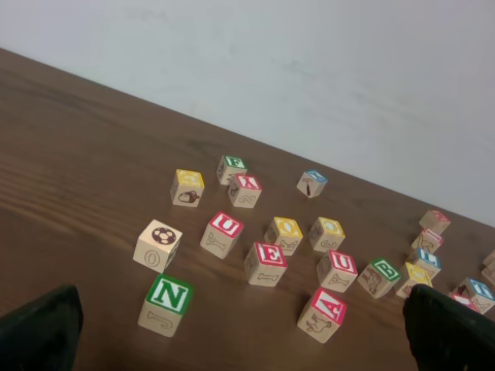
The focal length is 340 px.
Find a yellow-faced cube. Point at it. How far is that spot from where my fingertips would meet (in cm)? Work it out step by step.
Where the fingertips would meet: pixel (237, 304), depth ≈ 9.5 cm
Yellow-faced cube: pixel (283, 236), depth ≈ 36.6 cm
Ahead = object depth - fingertip depth = 36.6 - 9.5 = 27.1 cm
Right of the fingertips ≈ 4.7 cm
Down from the fingertips ≈ 2.2 cm
Total distance = √(ahead² + right² + down²) = √(27.1² + 4.7² + 2.2²) = 27.6 cm
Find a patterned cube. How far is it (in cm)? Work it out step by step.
Location: (335, 268)
Edge pixels: (317, 266), (355, 277)
Apparent size = √((355 - 317)² + (277 - 266)²) = 40 px
Actual size ≈ 4.2 cm
Distance from the camera = focal length × actual size / apparent size = 340 × 4.2 / 40 = 35.7 cm
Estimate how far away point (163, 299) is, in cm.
24.7
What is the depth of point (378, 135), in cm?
61.6
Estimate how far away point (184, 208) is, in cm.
38.8
